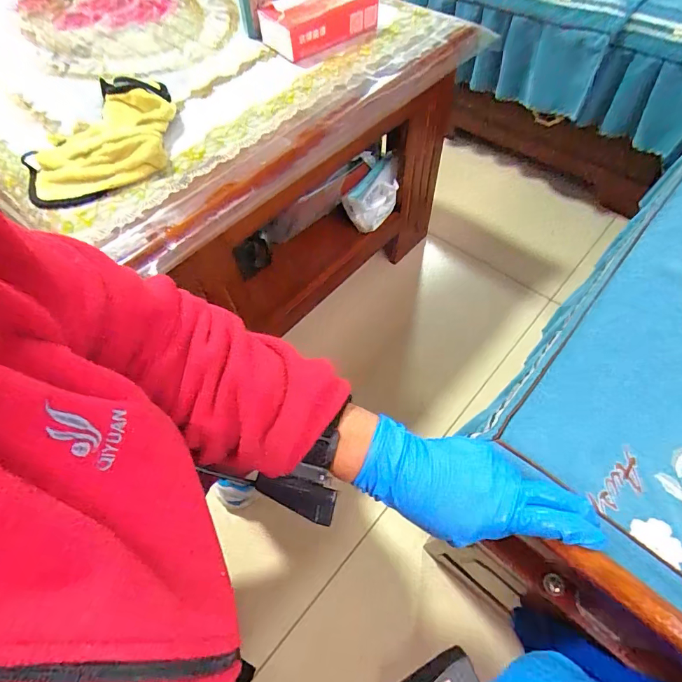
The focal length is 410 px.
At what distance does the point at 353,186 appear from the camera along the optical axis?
0.831 meters

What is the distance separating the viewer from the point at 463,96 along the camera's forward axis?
1.060m

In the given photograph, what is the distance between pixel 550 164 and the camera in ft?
3.699

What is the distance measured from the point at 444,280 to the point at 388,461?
0.801 meters

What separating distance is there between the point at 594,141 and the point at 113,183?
1078mm

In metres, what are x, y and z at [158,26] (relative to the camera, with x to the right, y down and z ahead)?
(-0.319, -0.550, 0.713)

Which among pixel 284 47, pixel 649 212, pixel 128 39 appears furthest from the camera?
pixel 128 39

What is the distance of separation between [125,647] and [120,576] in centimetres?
2.7

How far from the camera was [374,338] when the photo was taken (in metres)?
1.061

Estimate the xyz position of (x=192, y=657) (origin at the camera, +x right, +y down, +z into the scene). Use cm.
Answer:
(-6.9, 14.7, 19.0)

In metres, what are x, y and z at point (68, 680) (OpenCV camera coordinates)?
(-0.101, 0.126, 0.151)

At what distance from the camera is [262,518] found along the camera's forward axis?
2.469 feet

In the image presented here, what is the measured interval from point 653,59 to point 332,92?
68.6 centimetres

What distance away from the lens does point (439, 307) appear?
1.028m

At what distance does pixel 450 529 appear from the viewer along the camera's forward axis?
320 mm

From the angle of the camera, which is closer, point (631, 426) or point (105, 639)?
point (105, 639)

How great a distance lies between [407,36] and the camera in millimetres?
685

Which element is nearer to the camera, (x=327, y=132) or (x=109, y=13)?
(x=327, y=132)

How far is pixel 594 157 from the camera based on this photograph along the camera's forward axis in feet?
3.451

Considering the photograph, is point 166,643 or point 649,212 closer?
point 166,643

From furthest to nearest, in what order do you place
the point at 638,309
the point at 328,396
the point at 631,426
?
the point at 638,309 > the point at 631,426 > the point at 328,396

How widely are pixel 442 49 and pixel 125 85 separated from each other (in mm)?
504

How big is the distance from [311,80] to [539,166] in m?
0.804
